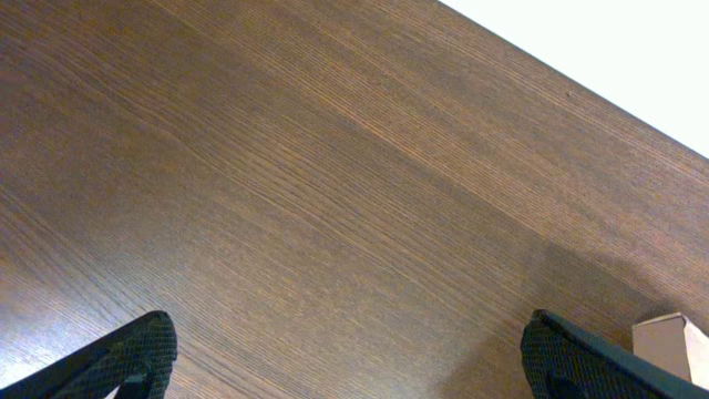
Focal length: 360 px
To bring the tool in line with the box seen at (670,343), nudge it right.
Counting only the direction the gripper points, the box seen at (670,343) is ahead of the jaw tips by 0.155 meters.
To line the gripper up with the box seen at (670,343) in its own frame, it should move 0.276 meters right and 0.177 meters down.
